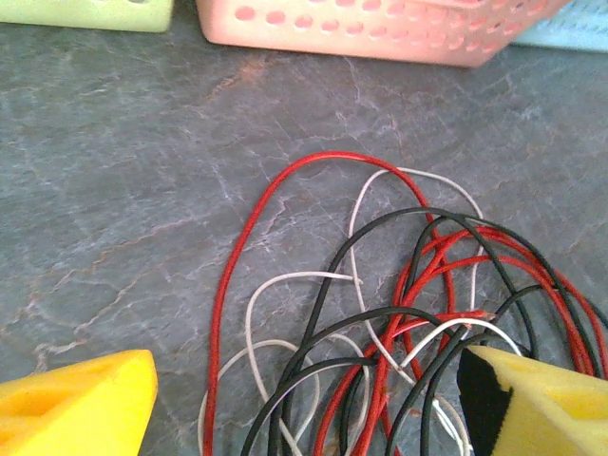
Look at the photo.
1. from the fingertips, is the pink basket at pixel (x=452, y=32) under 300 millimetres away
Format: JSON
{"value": true}
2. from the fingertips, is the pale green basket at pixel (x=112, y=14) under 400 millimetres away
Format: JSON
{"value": true}
